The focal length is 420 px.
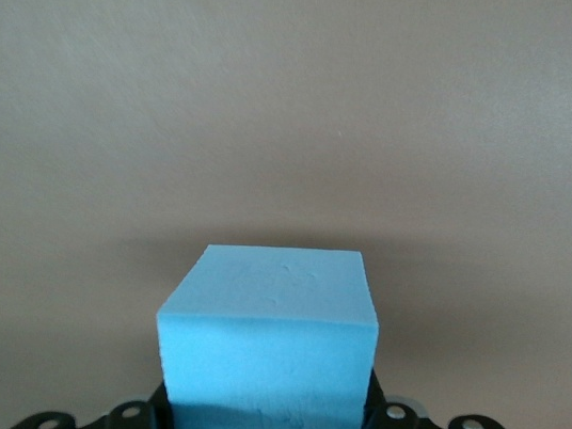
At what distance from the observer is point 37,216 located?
21.5 cm

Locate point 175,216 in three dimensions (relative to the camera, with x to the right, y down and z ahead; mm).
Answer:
(-59, 1, 223)

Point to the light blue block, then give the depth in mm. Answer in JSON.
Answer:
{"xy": [267, 329], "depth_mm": 112}

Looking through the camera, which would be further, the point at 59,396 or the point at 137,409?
the point at 59,396

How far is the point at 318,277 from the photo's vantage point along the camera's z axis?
0.451 feet

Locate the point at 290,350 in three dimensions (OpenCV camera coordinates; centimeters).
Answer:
(0.1, 3.8, 11.4)

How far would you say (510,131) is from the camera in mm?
238

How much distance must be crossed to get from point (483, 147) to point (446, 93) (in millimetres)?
40

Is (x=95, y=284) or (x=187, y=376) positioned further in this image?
(x=95, y=284)

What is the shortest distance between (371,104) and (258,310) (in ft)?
0.493

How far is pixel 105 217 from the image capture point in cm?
21.9

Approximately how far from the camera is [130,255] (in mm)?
225

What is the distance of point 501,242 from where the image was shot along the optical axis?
0.252 meters

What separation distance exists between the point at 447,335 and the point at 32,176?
256mm

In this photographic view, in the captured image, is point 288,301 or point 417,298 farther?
point 417,298

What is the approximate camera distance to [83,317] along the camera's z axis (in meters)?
0.227

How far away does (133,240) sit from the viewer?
0.732ft

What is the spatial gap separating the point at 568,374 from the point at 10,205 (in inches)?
14.33
